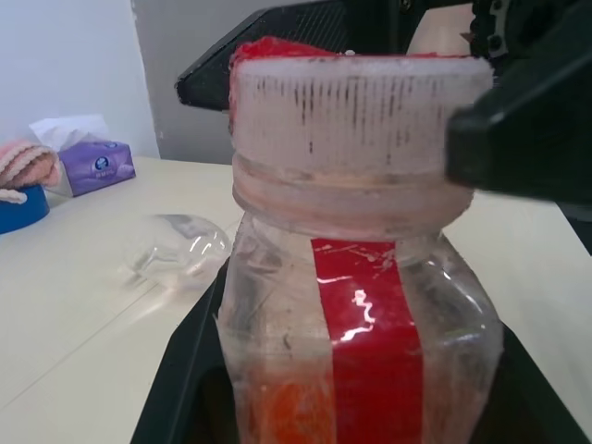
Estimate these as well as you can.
Query: Is the surface at column 20, row 425 in excess of 400 mm from the lens? Write 1 for yes and 0 for no.
Result: 0
Query: Work out how far the surface at column 144, row 26 is from the surface at column 110, row 142. (Unit: millimetres) Digits only.
Result: 295
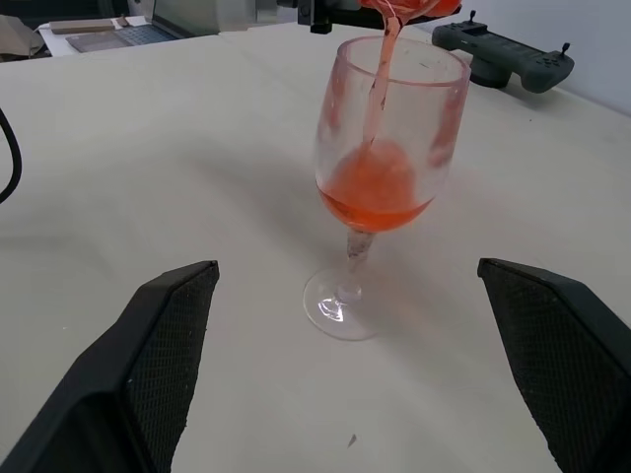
Query: Is the surface at column 604, row 381 in excess of 100 mm from the lens? Write 1 for yes and 0 for no.
Result: 0
Query: Work out how far the surface at column 445, row 393 is from the orange drink located at column 374, row 196. (Unit: millimetres) Digits only.
Result: 134
